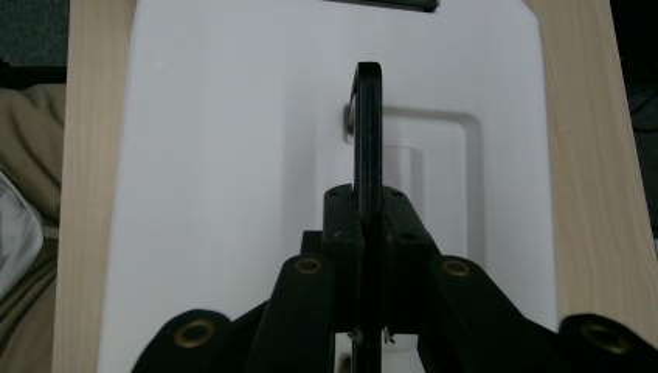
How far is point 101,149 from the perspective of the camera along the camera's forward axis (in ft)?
0.99

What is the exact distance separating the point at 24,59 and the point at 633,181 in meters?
1.37

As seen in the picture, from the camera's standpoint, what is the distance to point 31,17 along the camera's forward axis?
3.142ft

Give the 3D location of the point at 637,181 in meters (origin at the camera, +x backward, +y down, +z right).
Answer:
(-0.390, -0.006, 0.360)

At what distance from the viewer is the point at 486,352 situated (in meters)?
0.05

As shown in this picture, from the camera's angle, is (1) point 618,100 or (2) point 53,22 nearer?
(1) point 618,100

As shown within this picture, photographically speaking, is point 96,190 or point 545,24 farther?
point 545,24

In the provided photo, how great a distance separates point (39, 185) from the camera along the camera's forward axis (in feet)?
1.22

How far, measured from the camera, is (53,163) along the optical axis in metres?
0.37

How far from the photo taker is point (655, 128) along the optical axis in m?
1.30

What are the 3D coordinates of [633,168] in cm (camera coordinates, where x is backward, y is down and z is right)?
(-39.1, -2.0, 35.6)

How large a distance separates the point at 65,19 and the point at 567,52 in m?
1.23

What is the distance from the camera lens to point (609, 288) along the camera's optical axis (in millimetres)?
367

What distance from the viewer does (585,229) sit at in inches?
14.48

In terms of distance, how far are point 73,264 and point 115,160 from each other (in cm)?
9.6

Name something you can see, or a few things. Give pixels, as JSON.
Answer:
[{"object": "white lid", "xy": [233, 156]}]

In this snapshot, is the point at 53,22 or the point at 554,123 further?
the point at 53,22

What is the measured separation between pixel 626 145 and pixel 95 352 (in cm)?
58.8
